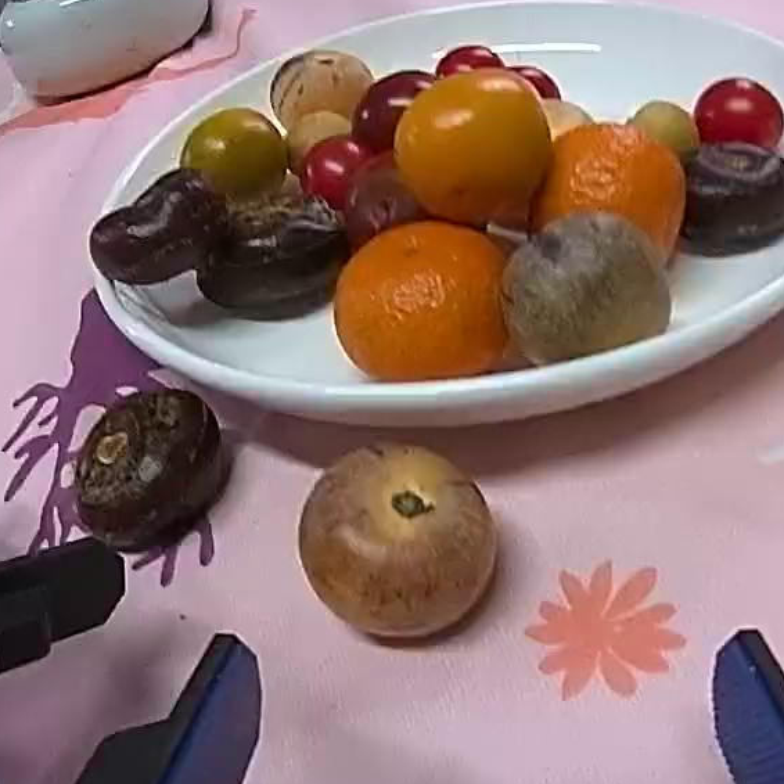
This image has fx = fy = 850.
From this camera angle, which side of the tan round fruit near (399, 535) should you avoid searching to find the dark brown fruit near (153, 460): right or left?
a) right
b) left
a
If the tan round fruit near (399, 535) and the dark brown fruit near (153, 460) swapped places, which way would the dark brown fruit near (153, 460) have to move across the image, left or right?
a) left
b) right
b
To grab the white plate near (614, 54), should the gripper move toward the right or left side of the image?
a) right
b) left
a
